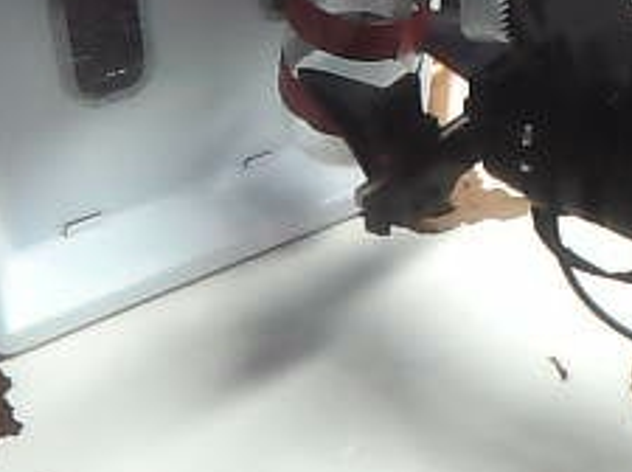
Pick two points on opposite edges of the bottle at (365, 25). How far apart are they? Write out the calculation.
Real size ≈ 5.9 cm
Endpoints: (287, 21), (422, 29)
Size in the image = √((422 - 287)² + (29 - 21)²) = 135 px
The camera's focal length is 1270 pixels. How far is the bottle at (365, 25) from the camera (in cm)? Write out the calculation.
Distance = focal length · real size / size in the image = 1270 · 5.9 / 135 = 55.5 cm
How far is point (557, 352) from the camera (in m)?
0.629
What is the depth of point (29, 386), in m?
0.587
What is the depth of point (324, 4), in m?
0.539
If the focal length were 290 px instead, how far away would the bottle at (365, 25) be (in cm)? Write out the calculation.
Distance = focal length · real size / size in the image = 290 · 5.9 / 135 = 12.7 cm
